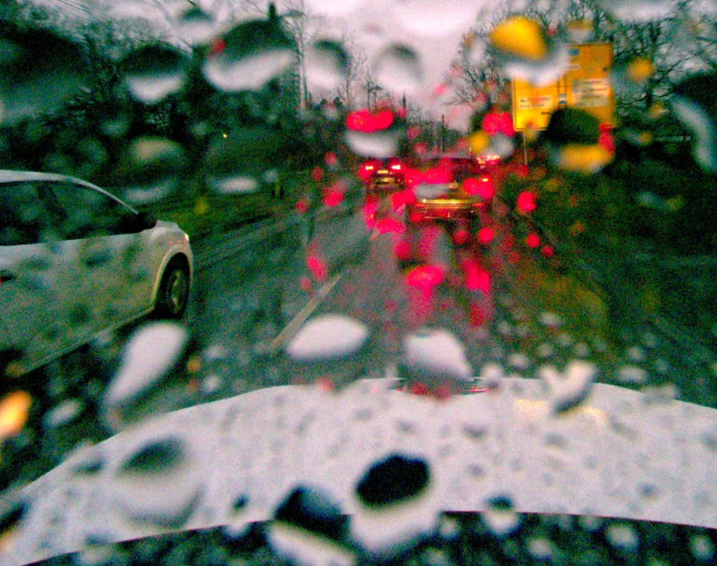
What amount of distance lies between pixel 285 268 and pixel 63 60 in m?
21.8

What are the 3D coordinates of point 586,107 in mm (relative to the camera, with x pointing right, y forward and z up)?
(7908, 18884, 5914)

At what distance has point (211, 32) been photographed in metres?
13.8

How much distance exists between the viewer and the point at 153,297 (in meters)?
5.43

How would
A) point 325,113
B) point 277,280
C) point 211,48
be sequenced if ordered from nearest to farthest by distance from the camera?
point 277,280
point 211,48
point 325,113

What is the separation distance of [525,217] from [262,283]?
575cm

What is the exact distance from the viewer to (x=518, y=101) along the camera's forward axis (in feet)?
63.9

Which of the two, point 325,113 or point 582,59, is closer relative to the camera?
point 582,59

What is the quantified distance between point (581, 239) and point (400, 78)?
12.0 meters

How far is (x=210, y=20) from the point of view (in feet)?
44.0

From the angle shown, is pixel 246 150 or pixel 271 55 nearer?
pixel 271 55

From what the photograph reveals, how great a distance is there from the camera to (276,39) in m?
18.8

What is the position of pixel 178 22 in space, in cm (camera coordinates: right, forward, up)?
(-416, 1325, 595)

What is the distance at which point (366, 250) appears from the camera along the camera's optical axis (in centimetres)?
1164

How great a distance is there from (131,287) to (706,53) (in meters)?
19.1

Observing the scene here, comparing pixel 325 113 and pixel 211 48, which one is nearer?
pixel 211 48

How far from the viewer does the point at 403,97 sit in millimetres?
20262

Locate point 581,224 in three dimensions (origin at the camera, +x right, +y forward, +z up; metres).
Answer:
(4.41, 11.15, 1.11)

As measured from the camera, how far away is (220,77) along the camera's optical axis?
35.4 m

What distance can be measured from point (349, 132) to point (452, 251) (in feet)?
77.5

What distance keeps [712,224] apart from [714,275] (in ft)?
12.3

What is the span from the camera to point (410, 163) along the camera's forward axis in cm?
1142

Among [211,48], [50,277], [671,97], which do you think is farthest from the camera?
[671,97]
